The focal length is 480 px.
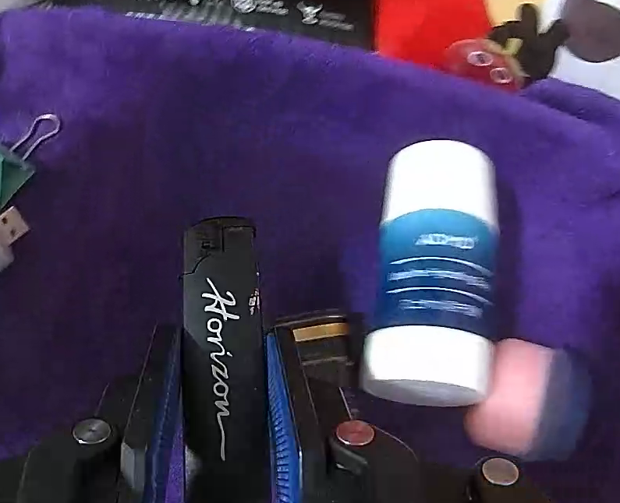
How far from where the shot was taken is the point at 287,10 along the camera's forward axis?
0.682 feet

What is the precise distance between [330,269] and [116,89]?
0.416 feet

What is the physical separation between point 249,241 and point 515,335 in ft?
0.31

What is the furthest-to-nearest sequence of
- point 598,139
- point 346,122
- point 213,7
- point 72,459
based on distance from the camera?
point 213,7, point 346,122, point 598,139, point 72,459

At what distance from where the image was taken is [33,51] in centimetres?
19.4

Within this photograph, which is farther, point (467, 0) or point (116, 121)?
point (116, 121)

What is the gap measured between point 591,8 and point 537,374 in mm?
121

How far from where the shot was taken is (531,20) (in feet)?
0.47

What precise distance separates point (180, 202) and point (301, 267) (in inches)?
2.08

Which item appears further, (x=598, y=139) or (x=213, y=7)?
(x=213, y=7)

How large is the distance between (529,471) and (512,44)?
146 mm

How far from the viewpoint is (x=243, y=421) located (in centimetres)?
10.9

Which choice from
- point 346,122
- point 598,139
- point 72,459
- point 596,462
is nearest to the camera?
point 72,459

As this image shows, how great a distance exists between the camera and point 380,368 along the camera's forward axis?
0.12m

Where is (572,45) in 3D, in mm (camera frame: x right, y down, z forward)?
(99, -71, 144)

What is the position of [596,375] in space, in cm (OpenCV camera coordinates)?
(10.1, 4.4, 14.1)

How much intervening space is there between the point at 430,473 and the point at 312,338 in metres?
0.07

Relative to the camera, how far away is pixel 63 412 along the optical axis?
0.14 m

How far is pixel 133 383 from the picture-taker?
0.297 feet

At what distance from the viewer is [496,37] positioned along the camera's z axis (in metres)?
0.16

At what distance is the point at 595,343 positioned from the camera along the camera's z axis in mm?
146

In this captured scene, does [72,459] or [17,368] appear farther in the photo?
[17,368]

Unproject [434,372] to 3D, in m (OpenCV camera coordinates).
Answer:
(0.031, 0.030, 0.112)
